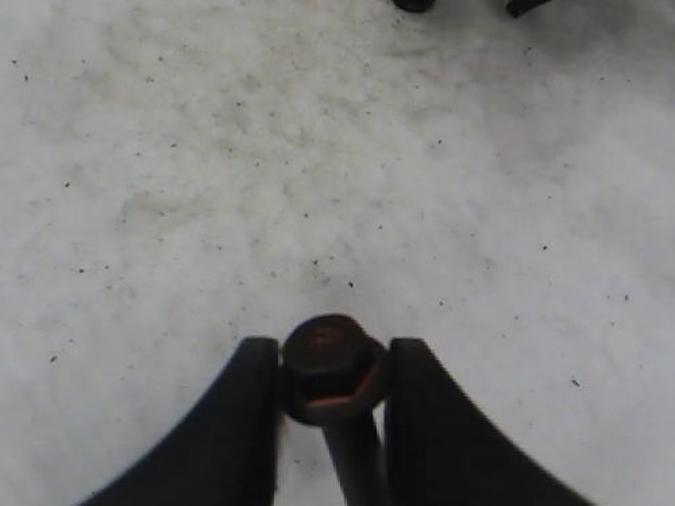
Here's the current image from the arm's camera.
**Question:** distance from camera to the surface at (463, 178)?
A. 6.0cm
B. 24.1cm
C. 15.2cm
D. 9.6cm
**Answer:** B

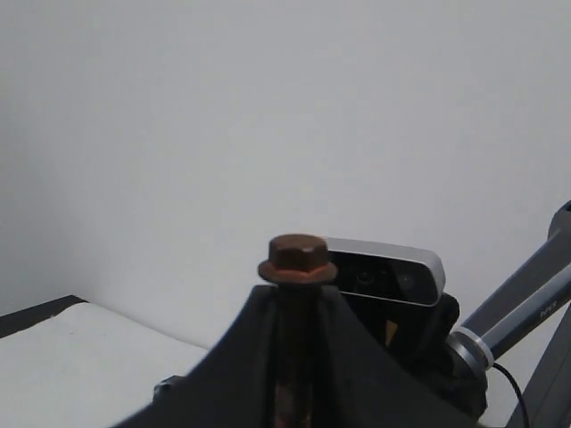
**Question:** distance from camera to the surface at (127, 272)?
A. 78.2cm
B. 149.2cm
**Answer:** A

